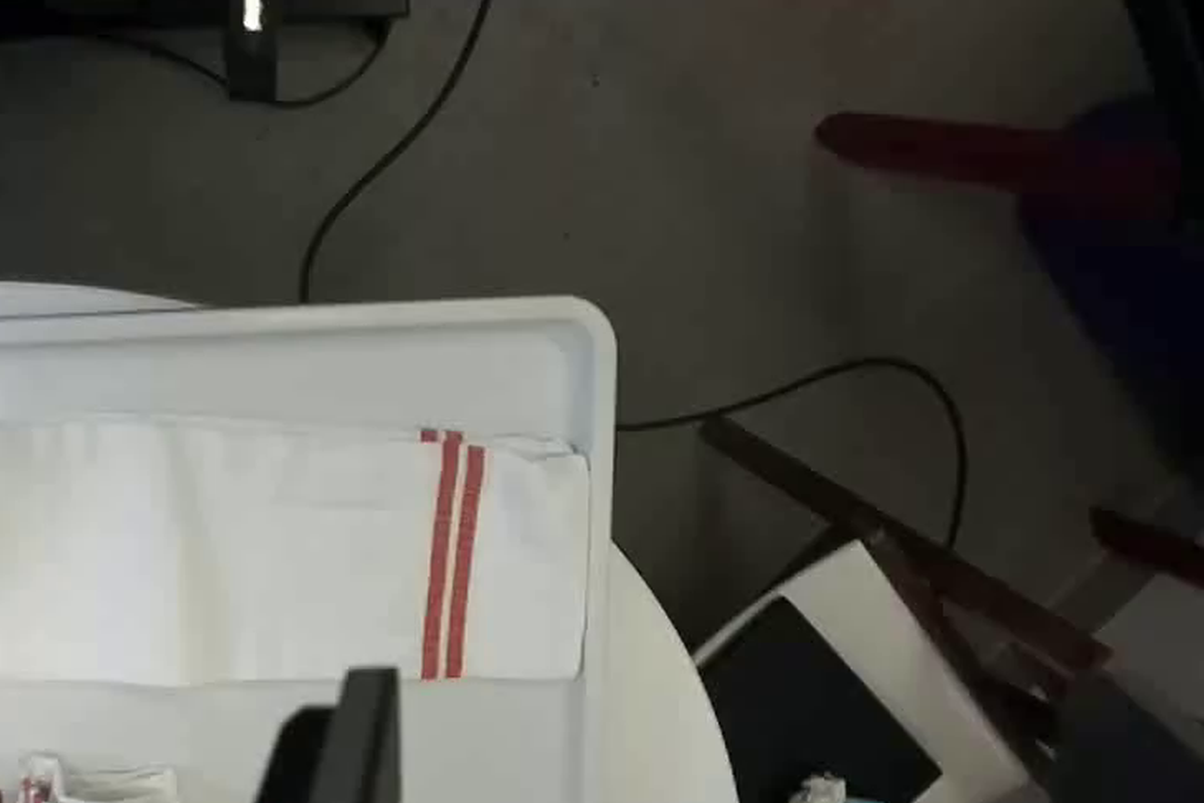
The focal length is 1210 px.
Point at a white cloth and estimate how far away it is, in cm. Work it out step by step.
Pixel: (203, 549)
Endpoints: (272, 678), (282, 427)
Size in pixels = √((282 − 272)² + (678 − 427)²) = 251 px
True size ≈ 14.4 cm
Distance = focal length × true size / size in pixels = 1210 × 14.4 / 251 = 69.4 cm
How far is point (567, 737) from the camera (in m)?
0.75
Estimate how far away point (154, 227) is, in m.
1.31
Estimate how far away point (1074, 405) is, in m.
1.63
